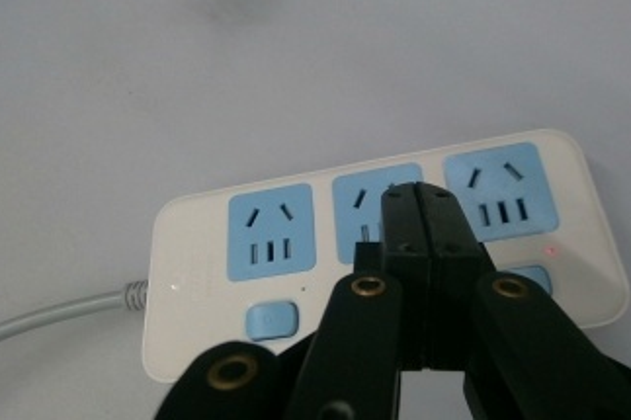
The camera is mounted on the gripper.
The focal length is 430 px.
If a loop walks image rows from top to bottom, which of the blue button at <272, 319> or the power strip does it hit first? the power strip
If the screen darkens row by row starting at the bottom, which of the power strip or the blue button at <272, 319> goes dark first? the blue button
